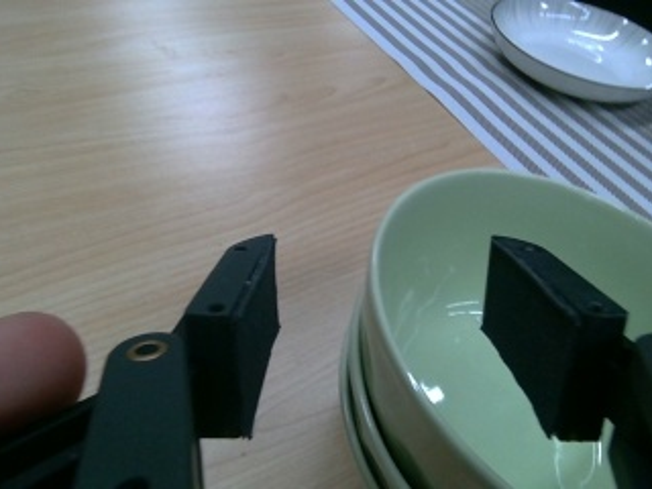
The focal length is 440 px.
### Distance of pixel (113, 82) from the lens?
33.5 centimeters

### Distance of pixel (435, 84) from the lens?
38.1 centimeters

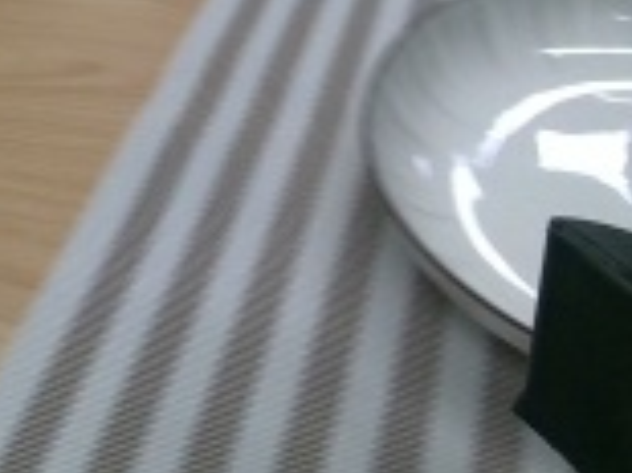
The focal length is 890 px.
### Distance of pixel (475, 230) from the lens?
27.5 centimeters

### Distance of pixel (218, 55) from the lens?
34.1 centimeters

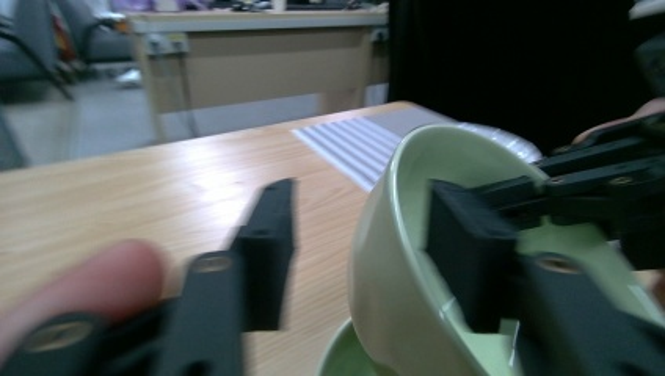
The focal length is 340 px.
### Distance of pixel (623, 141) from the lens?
16.1 centimeters

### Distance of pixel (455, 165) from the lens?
16.2 centimeters

